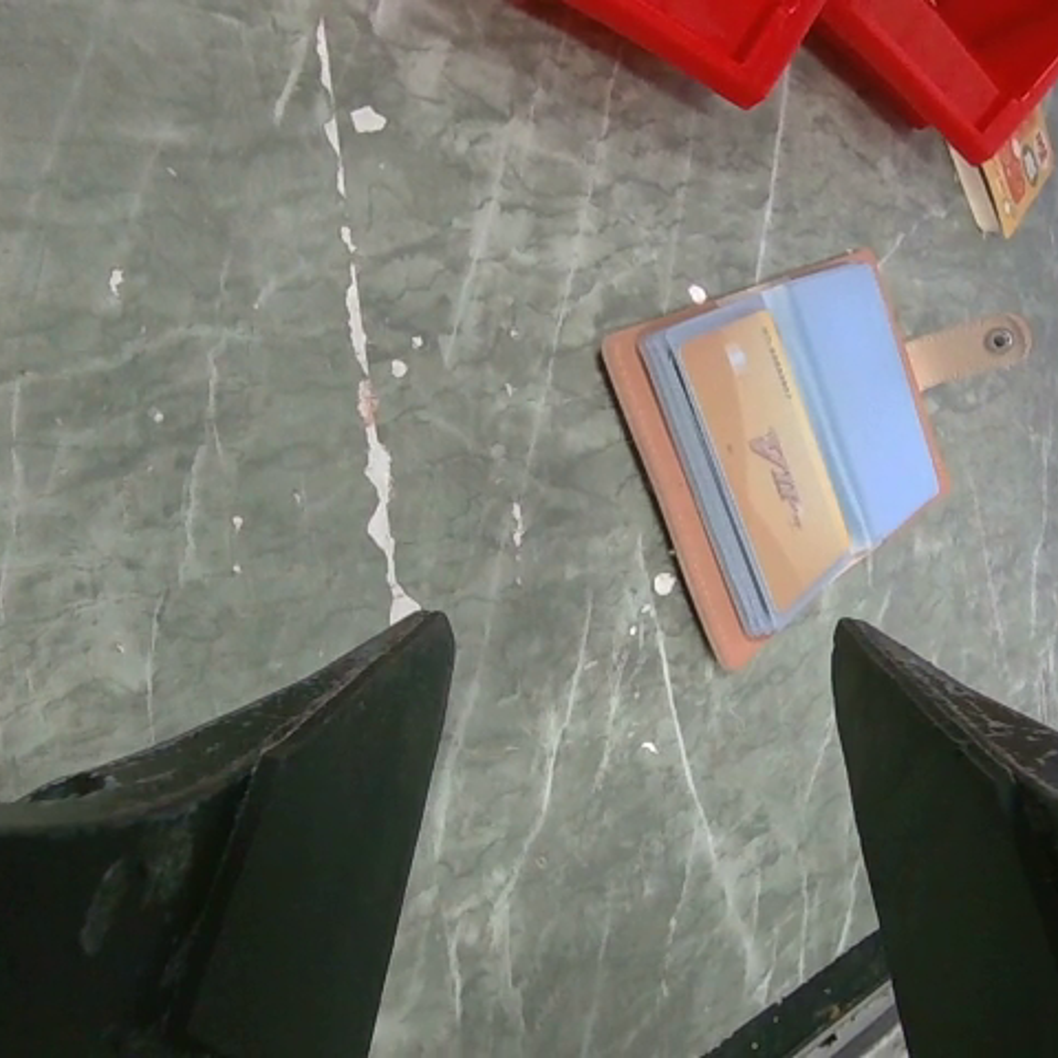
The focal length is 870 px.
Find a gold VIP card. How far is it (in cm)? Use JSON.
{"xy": [735, 364], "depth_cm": 26.1}
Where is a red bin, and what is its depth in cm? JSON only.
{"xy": [970, 67], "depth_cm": 33.9}
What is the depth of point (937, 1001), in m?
0.10
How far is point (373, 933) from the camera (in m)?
0.11
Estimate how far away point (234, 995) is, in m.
0.08
